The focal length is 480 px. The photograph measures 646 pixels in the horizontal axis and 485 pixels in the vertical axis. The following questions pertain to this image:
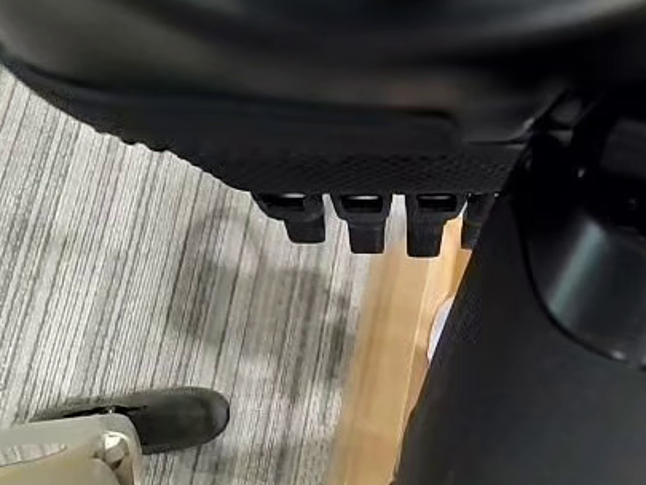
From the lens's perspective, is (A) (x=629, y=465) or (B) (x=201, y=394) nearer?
(A) (x=629, y=465)

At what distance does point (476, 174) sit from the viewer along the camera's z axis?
0.102 meters

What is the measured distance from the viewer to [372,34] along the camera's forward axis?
0.175ft

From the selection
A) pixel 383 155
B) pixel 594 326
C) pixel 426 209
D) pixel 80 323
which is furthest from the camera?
pixel 80 323

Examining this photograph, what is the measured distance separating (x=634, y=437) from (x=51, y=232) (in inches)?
24.06

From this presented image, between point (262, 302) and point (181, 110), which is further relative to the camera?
point (262, 302)

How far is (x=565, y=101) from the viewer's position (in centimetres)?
5.8

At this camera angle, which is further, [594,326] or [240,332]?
[240,332]

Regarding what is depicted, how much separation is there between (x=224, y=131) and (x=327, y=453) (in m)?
0.576

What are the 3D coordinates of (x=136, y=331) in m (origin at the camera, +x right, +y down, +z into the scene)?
(-0.200, 0.099, 0.566)

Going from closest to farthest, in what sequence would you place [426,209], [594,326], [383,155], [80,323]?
[594,326], [383,155], [426,209], [80,323]

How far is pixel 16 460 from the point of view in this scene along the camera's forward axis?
10.27 inches

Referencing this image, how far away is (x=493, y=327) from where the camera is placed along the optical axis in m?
0.074

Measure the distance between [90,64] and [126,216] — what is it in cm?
56.0

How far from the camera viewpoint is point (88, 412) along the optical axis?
538 millimetres

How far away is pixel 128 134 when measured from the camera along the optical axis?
73mm

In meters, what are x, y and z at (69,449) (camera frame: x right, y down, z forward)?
(-0.118, 0.098, 0.245)

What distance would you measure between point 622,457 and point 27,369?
0.598m

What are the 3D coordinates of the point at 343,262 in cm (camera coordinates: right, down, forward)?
(2.8, 2.7, 63.1)

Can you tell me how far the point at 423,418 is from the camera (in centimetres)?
9.2

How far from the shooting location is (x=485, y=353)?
75mm

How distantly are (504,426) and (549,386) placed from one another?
1.2cm

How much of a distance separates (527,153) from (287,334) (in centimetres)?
54.4
